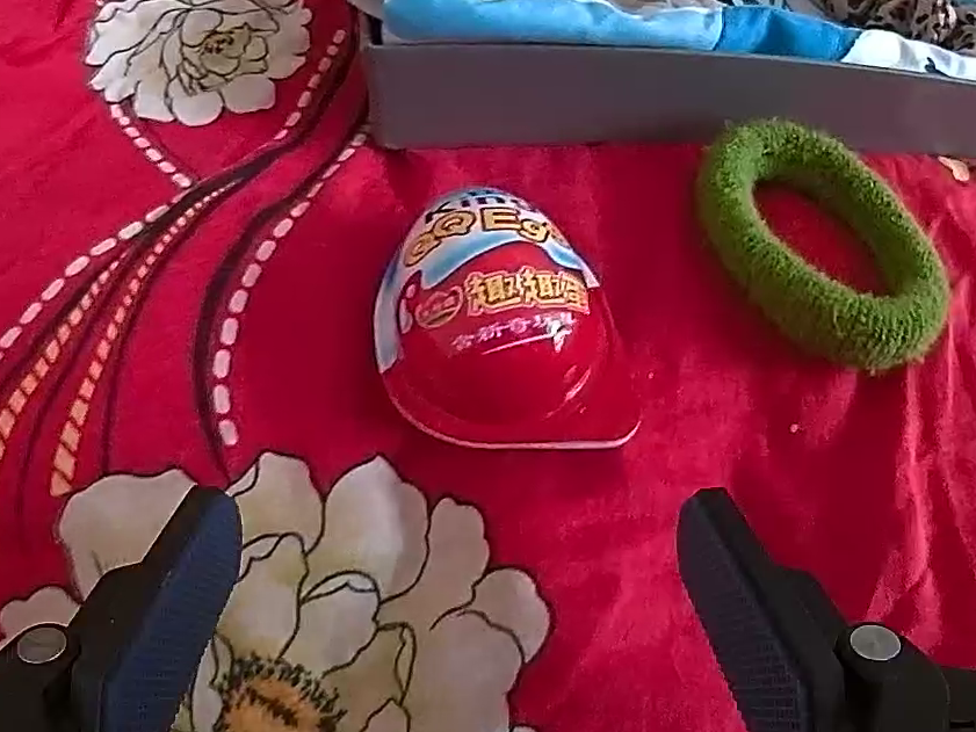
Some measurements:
Which direction, right or left from the camera's perspective, does the leopard-print scrunchie travel if someone pushes it directly away from the red egg-shaped toy pack?
Answer: right
Towing the leopard-print scrunchie and the red egg-shaped toy pack away from the lens together, is the red egg-shaped toy pack the trailing one?
Answer: yes
Which side of the red egg-shaped toy pack, left or right from the camera's view, can a gripper come in from sideways with no risk of bumping the leopard-print scrunchie?
Answer: left
If the screen darkens row by row starting at the bottom, which of the leopard-print scrunchie or the red egg-shaped toy pack goes dark first?
Answer: the red egg-shaped toy pack
